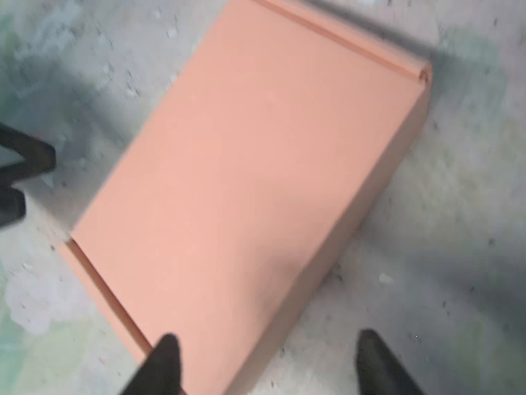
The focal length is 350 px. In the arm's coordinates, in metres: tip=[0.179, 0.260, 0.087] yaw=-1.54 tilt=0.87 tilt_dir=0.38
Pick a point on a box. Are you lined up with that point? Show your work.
Box: at (232, 203)
Where the gripper would land if lowered straight down: (322, 322)
Offset right in the picture ≈ -0.025 m
Offset up in the picture ≈ 0.045 m
Picture right, in the arm's axes = (cos(yaw), sin(yaw)) = (cos(-1.54), sin(-1.54)) = (0.031, -1.000)
Picture up, in the arm's axes = (-sin(yaw), cos(yaw)) = (1.000, 0.031)
Move = offset right * picture right + offset up * picture up = -0.025 * (0.031, -1.000) + 0.045 * (1.000, 0.031) = (0.044, 0.026) m
New position = tip + move = (0.179, 0.260) + (0.044, 0.026) = (0.223, 0.286) m
Length of the move = sqrt(0.044^2 + 0.026^2) = 0.051 m
Lined up (within 0.02 m)? 0.051 >= 0.02, so no
